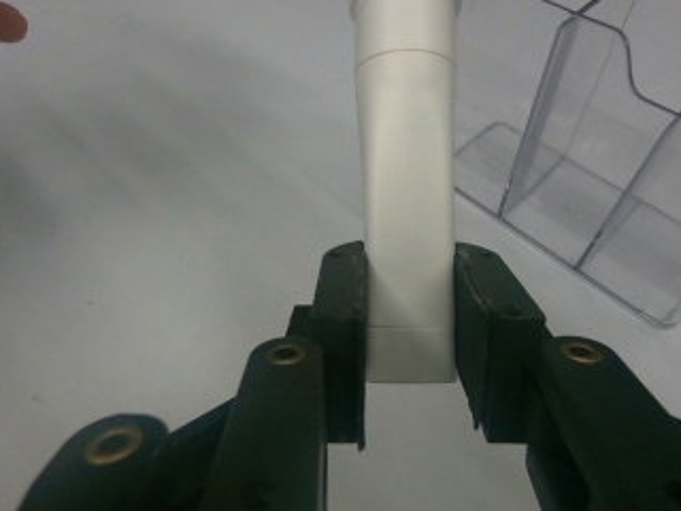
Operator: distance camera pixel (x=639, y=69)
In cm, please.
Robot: about 27.0 cm
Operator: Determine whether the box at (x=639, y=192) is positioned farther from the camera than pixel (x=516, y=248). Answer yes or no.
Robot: no
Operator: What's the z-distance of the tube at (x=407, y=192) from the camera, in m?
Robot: about 0.089 m
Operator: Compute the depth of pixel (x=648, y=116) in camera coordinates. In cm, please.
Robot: about 13.0 cm
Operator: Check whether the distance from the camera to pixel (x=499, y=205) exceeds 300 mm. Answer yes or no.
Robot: no
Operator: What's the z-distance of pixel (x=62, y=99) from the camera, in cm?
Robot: about 29.2 cm
